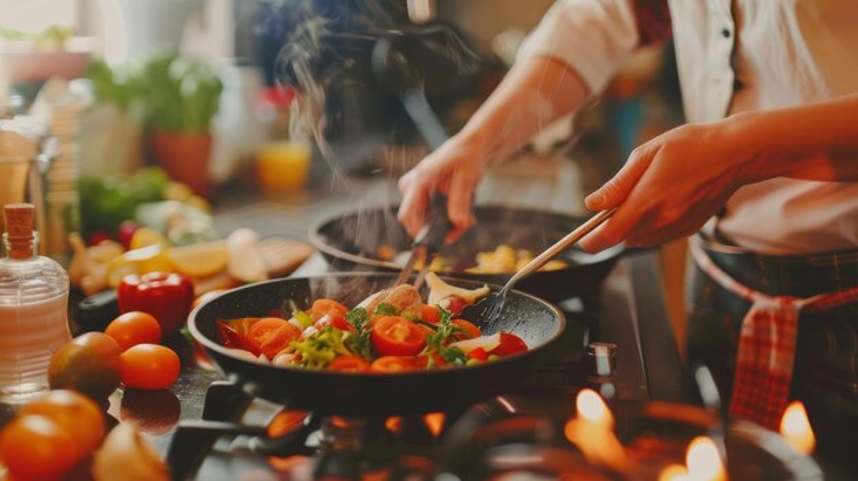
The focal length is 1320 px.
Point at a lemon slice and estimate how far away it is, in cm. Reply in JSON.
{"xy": [199, 258], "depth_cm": 139.7}
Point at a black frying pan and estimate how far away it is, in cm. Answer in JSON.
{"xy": [369, 385], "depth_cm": 89.5}
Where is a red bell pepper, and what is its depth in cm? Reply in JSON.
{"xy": [158, 298], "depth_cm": 118.5}
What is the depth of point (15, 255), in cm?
103.7
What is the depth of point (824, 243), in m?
1.233
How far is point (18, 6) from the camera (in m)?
1.794
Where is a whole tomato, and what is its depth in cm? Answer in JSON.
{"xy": [71, 415], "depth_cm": 89.0}
